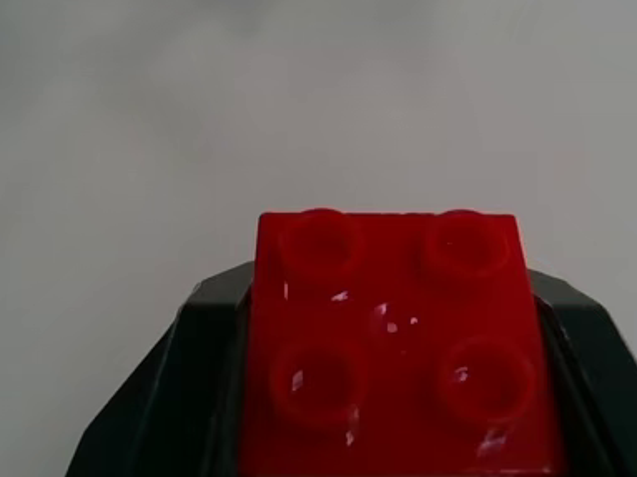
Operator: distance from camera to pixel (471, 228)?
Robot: 7.6 cm.
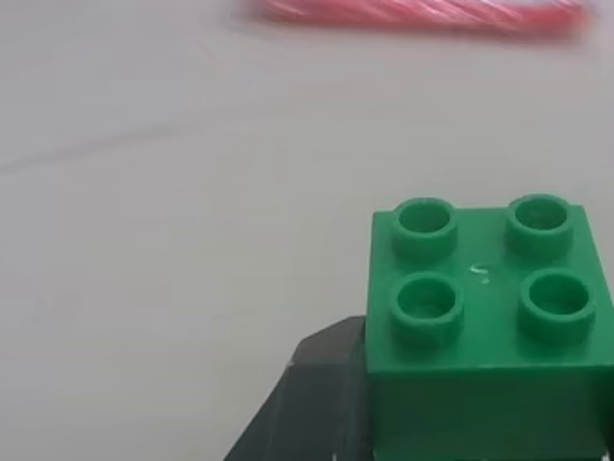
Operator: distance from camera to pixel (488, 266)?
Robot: 8.7 cm.
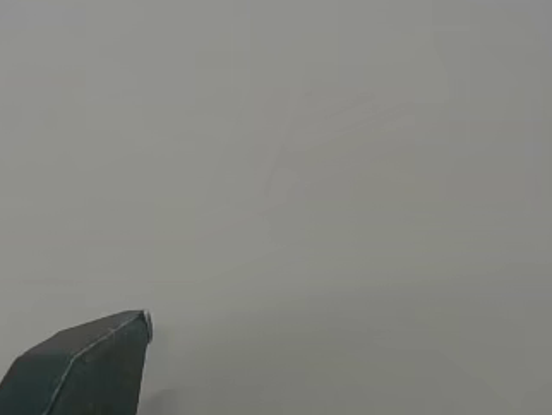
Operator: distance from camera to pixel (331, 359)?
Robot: 10.3 cm.
